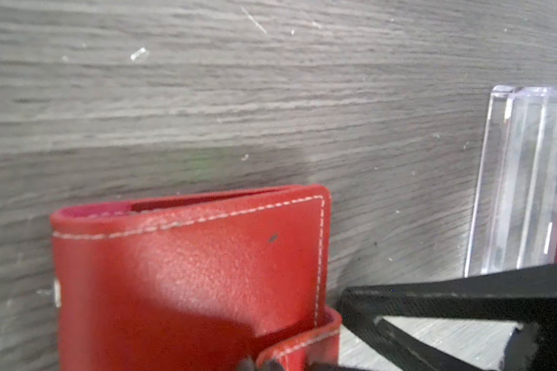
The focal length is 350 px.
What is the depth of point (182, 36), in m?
0.09
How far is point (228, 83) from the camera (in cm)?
9.5
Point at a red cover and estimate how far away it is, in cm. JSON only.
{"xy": [192, 277], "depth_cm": 7.6}
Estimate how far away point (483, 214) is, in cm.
18.1
